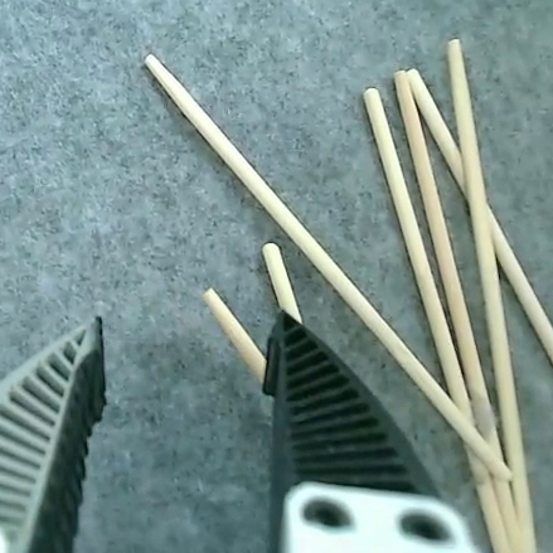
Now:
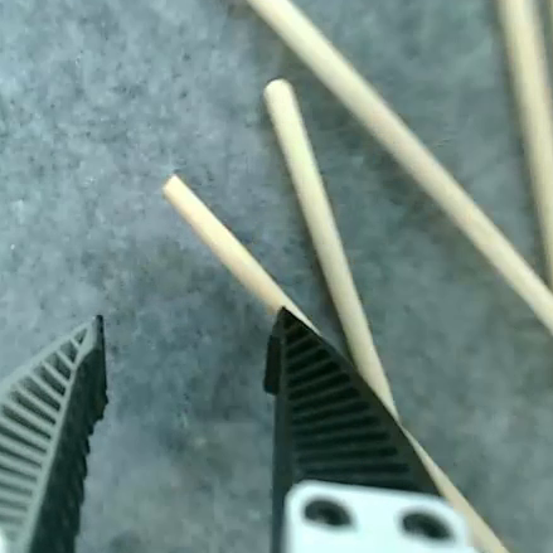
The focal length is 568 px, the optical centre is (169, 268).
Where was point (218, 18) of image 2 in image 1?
[235, 204]
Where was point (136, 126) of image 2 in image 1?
[181, 262]
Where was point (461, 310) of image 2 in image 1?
[394, 414]
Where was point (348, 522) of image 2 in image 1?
on the gripper
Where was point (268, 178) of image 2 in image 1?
[263, 306]
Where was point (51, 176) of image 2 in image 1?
[122, 287]
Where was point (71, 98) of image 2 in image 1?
[141, 239]
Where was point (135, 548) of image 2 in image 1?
out of view
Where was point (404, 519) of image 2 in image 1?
on the gripper
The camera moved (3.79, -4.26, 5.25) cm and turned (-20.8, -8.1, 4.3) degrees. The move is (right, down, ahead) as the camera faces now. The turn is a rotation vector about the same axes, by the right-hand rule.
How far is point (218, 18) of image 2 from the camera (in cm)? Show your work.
In image 1: (235, 204)
Lens distortion: small
With the camera's turn undone = (235, 204) rotated by (20.8, 8.1, -4.3) degrees = (318, -39)
Parallax in x = 318 - 218 = 100 px
Pixels from centre = 318 - 169 = 149 px
Depth = (focal length · move right - pixels from centre · move ahead) / parallax = (568 · 3.79 - 149 · 5.25) / 100 = (2152.72 - 782.25) / 100 = 1370.47 / 100 = 13.7 cm
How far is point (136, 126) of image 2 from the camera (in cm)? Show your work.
In image 1: (181, 262)
Lens distortion: small
With the camera's turn undone = (181, 262) rotated by (20.8, 8.1, -4.3) degrees = (258, 39)
Parallax in x = 258 - 136 = 122 px
Pixels from centre = 258 - 169 = 89 px
Depth = (focal length · move right - pixels from centre · move ahead) / parallax = (568 · 3.79 - 89 · 5.25) / 122 = (2152.72 - 467.25) / 122 = 1685.47 / 122 = 13.8 cm
